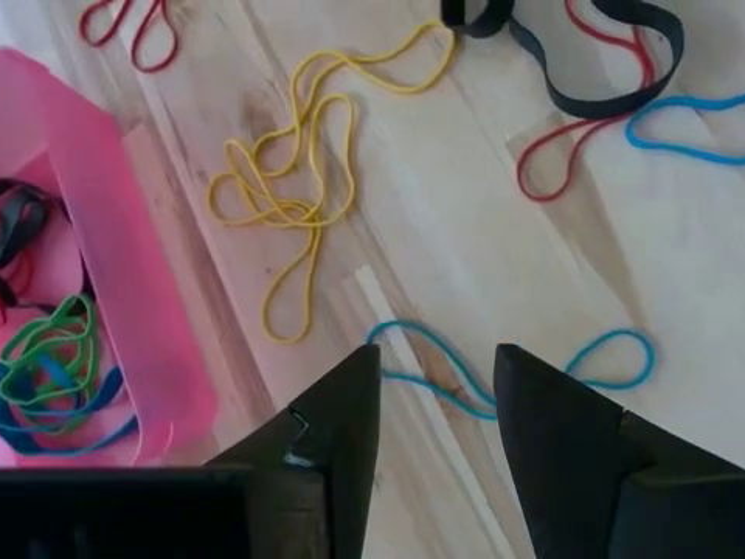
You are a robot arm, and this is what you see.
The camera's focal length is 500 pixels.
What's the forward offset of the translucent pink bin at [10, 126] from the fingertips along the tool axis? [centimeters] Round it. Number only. 26
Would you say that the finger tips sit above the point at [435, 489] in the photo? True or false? True
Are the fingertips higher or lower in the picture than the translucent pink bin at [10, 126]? Lower
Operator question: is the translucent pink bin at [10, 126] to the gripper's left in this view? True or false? True
